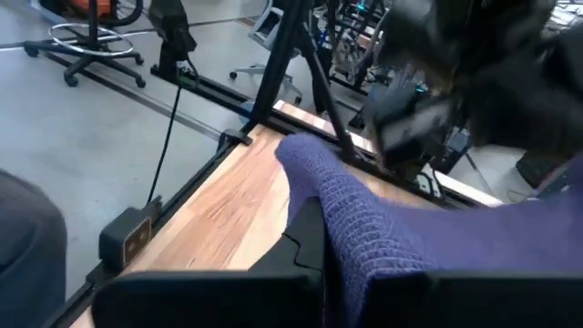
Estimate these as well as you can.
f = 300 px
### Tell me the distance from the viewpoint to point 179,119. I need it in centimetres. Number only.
184.1

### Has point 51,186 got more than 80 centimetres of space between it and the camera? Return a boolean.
true

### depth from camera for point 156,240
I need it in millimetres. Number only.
352

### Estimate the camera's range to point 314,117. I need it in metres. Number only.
0.828

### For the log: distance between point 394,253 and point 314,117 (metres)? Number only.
0.779

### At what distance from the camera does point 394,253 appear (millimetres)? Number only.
64

